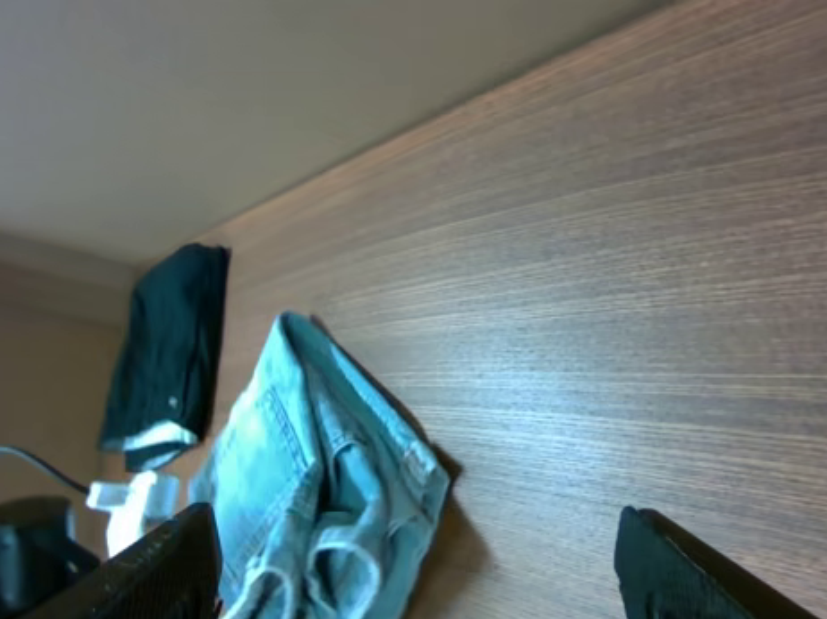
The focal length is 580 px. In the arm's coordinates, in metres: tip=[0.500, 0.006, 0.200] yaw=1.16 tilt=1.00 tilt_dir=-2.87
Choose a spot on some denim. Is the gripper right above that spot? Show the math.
Denim: pixel (323, 480)
Going straight down, the gripper lands at: (788, 510)
Gap right in the image ≈ -0.274 m
Gap up in the image ≈ 0.013 m
Image right, in the arm's axes = (cos(yaw), sin(yaw)) = (cos(1.16), sin(1.16)) = (0.399, 0.917)
Image up, in the arm's axes = (-sin(yaw), cos(yaw)) = (-0.917, 0.399)
Move = gap right * image right + gap up * image up = -0.274 * (0.399, 0.917) + 0.013 * (-0.917, 0.399) = (-0.121, -0.246) m
New position = tip + move = (0.500, 0.006) + (-0.121, -0.246) = (0.379, -0.240) m
Distance to move = sqrt((-0.121)^2 + (-0.246)^2) = 0.274 m
Lined up (within 0.02 m)? 0.274 >= 0.02, so no
